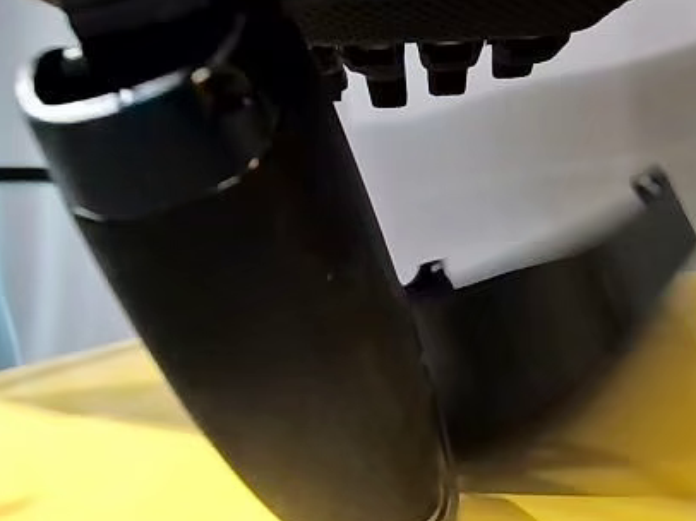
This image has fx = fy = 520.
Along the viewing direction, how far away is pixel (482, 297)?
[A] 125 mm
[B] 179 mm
A
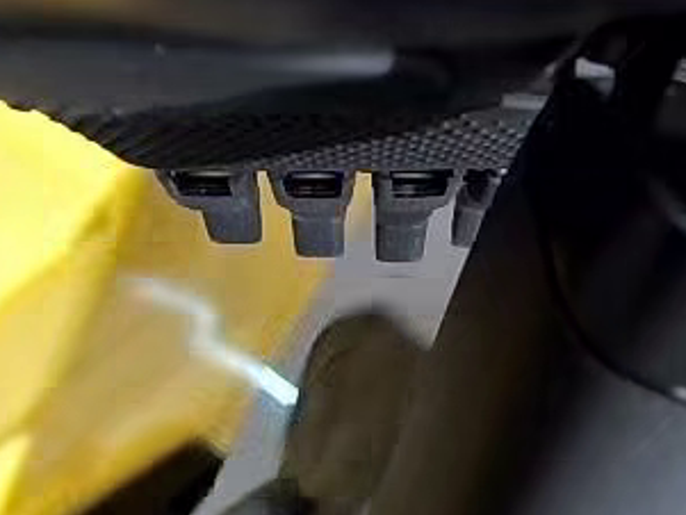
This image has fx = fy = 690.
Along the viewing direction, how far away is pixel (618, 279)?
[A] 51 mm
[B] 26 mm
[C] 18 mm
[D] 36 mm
A
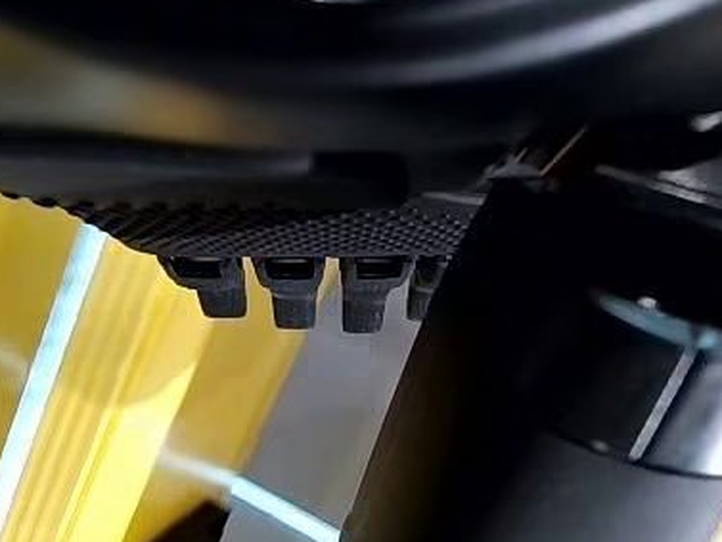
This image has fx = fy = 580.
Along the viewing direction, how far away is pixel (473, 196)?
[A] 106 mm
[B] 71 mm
B
